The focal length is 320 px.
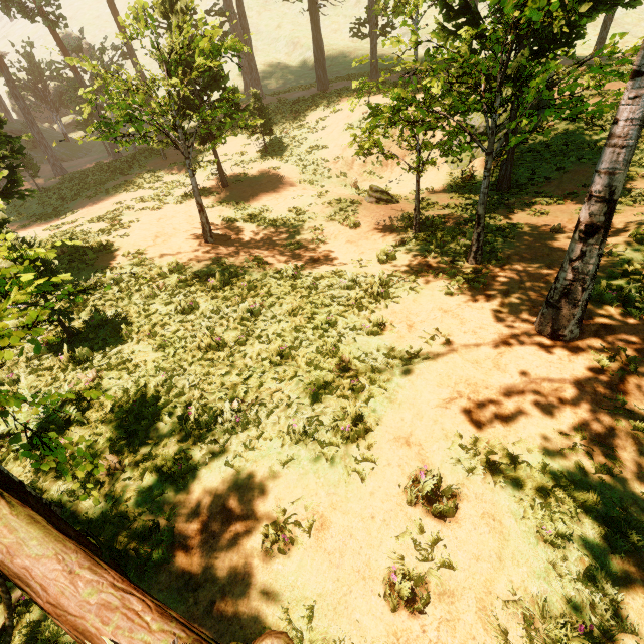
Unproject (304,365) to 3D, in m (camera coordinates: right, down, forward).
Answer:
(-0.39, 0.97, 7.15)

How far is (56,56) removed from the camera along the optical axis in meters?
51.1

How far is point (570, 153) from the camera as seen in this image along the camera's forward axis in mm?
15727

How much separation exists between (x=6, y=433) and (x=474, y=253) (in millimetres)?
12212

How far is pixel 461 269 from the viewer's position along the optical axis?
10141 mm

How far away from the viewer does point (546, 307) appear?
704 cm

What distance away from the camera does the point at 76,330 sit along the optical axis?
916 centimetres

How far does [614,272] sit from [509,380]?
540cm

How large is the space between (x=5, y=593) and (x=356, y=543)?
380 centimetres

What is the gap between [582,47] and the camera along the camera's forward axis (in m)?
30.0

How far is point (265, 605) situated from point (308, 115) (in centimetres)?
2791

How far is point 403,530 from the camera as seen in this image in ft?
14.6

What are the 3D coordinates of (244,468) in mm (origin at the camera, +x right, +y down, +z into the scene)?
(-1294, 2430, 5344)

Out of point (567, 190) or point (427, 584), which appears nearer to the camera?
point (427, 584)

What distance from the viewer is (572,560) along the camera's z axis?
415cm

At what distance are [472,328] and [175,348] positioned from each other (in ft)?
24.0

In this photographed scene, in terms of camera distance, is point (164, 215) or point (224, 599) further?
point (164, 215)

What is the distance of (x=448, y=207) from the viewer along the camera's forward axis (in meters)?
15.0

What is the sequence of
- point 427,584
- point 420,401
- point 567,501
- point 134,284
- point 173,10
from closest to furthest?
point 427,584 < point 567,501 < point 420,401 < point 134,284 < point 173,10

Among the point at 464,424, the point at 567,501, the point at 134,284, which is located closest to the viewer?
the point at 567,501

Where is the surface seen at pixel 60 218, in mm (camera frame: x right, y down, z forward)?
(-16130, -6371, 19891)

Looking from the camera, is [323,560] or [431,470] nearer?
[323,560]

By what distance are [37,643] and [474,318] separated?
9.29 meters
